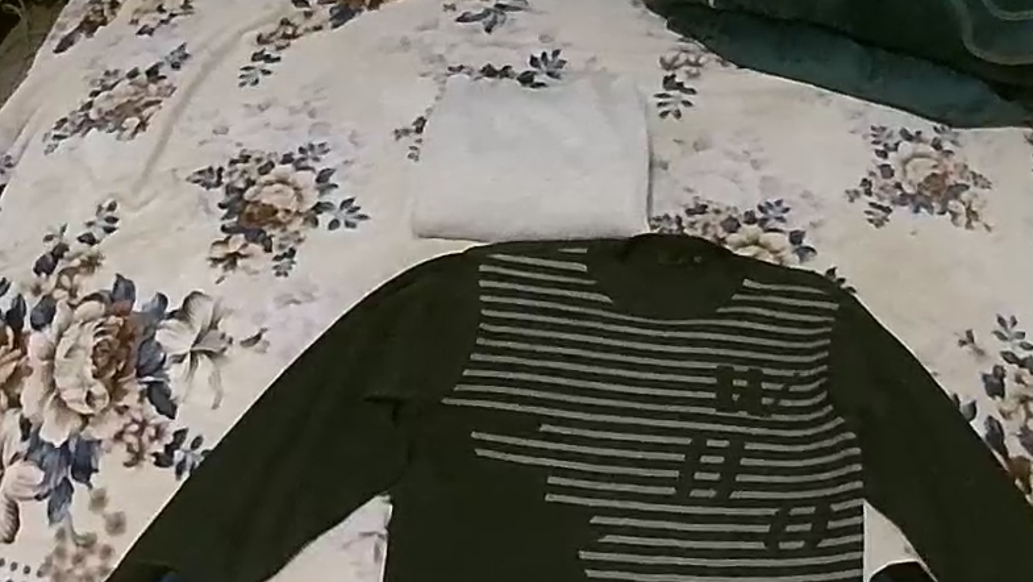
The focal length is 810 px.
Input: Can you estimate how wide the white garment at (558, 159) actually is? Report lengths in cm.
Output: ~25.3 cm.
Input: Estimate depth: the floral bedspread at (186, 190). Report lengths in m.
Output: ~0.911 m.
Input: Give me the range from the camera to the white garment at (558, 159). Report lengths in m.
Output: ~0.869 m.
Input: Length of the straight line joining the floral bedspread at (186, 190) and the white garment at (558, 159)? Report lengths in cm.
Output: ~45.1 cm.
